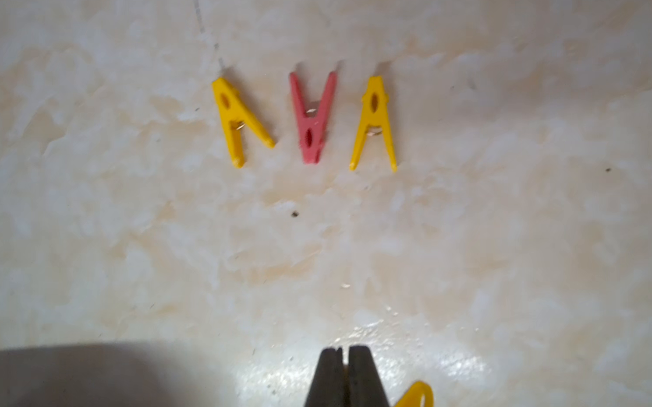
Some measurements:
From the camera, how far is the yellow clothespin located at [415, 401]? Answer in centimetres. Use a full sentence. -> The yellow clothespin located at [415, 401] is at a depth of 19.9 cm.
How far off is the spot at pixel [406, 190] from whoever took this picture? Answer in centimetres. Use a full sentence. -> The spot at pixel [406, 190] sits 19.1 cm from the camera.
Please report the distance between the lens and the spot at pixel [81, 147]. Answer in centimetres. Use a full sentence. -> Measured from the camera, the spot at pixel [81, 147] is 24.4 cm away.
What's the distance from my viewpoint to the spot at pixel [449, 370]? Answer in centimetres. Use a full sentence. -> The depth of the spot at pixel [449, 370] is 19.4 cm.
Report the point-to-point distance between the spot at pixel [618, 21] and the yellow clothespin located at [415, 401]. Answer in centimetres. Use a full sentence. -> As the crow flies, the spot at pixel [618, 21] to the yellow clothespin located at [415, 401] is 24.9 cm.
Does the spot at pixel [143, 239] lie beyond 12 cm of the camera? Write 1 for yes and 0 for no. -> 1
